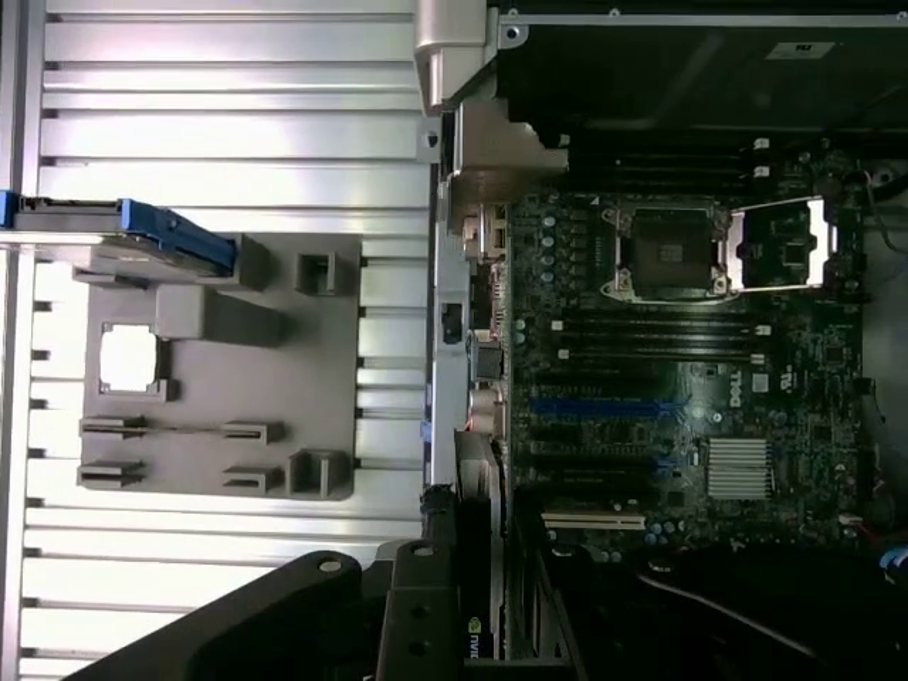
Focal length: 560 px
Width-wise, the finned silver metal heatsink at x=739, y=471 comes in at 0.046 m.
